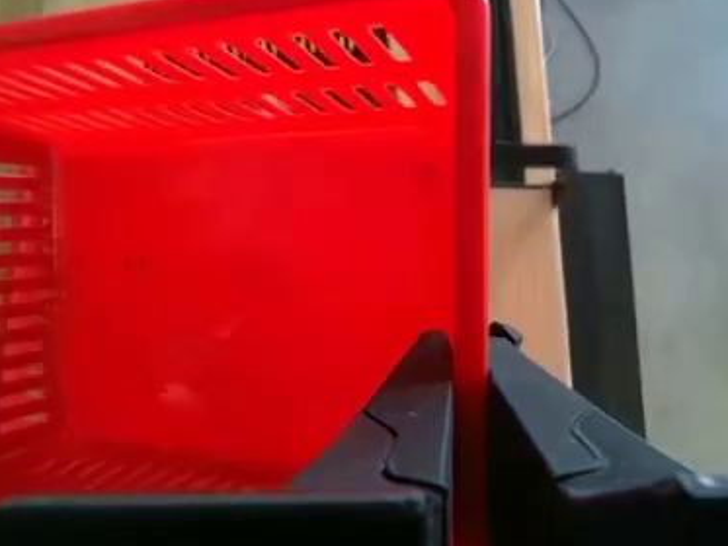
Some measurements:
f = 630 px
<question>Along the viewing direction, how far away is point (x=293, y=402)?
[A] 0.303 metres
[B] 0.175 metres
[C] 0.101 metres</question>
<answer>[B] 0.175 metres</answer>
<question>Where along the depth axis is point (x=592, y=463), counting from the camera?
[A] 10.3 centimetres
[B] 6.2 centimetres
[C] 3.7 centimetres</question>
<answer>[B] 6.2 centimetres</answer>
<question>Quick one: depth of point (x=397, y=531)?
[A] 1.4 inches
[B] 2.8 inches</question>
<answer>[A] 1.4 inches</answer>
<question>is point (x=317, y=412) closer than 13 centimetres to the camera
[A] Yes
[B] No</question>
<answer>[B] No</answer>
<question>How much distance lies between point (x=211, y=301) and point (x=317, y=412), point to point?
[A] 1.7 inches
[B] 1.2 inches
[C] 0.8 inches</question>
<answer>[A] 1.7 inches</answer>
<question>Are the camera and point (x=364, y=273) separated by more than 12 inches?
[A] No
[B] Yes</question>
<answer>[A] No</answer>
